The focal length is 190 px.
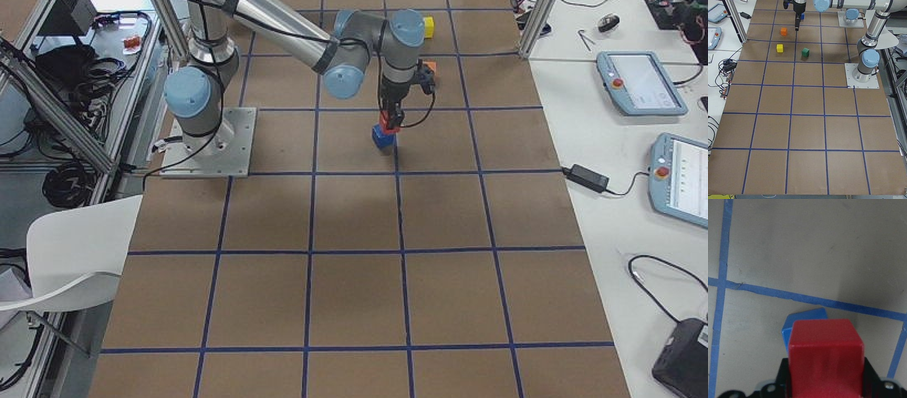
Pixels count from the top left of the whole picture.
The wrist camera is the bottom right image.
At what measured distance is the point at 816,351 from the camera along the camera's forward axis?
12.6 centimetres

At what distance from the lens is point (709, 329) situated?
0.251m

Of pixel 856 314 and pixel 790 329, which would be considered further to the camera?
pixel 856 314

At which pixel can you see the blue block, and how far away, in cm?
(805, 315), 22.7 cm

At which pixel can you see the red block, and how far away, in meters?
[825,352], 0.126 meters

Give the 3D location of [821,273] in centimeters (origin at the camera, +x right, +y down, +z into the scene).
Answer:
(1.7, -3.0, 23.2)

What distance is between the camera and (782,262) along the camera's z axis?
0.230m

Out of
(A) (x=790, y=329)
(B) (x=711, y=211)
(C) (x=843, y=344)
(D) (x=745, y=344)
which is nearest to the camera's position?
(C) (x=843, y=344)

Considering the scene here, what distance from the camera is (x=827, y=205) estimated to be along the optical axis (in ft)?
0.706

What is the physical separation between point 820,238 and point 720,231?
0.382 ft

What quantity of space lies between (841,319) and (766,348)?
13.0cm

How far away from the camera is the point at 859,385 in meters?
0.130

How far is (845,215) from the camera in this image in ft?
0.712

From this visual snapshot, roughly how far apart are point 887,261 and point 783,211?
0.133 meters

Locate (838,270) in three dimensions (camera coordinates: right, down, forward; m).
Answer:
(0.037, -0.033, 0.231)

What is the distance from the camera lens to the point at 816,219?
0.219m

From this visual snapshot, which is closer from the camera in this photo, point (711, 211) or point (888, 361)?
point (711, 211)

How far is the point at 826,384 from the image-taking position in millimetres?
129

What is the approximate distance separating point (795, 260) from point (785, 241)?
0.94 inches
